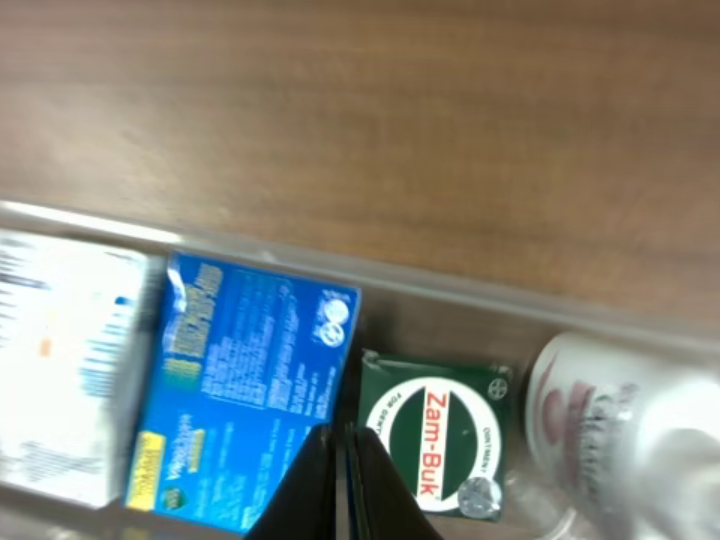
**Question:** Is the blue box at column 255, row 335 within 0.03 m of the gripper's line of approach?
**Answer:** no

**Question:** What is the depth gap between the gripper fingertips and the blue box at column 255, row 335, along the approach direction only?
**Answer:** around 0.100 m

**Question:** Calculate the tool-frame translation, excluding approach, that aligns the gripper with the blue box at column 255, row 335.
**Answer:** left by 0.041 m and down by 0.038 m

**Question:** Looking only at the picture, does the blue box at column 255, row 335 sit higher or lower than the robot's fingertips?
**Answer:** higher

